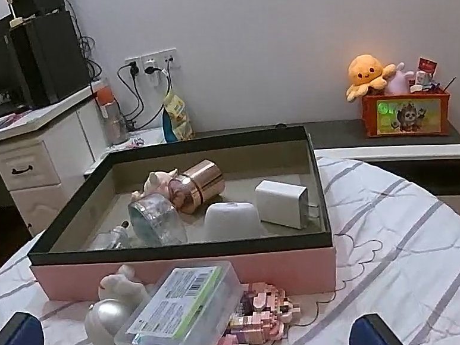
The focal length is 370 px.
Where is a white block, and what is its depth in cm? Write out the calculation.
Location: (282, 202)
Edge pixels: (278, 225), (284, 183)
Span in the image = √((284 − 278)² + (225 − 183)²) = 42 px
True span ≈ 4.3 cm
Depth = focal length × true span ÷ span in the image = 370 × 4.3 ÷ 42 = 37.9 cm
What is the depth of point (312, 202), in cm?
38.1
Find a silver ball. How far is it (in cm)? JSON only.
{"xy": [106, 320], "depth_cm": 26.8}
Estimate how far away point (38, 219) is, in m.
1.45
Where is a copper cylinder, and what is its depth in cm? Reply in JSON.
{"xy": [199, 186], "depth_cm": 41.6}
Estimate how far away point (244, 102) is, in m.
1.50
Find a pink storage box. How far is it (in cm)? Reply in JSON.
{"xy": [281, 266], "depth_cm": 27.9}
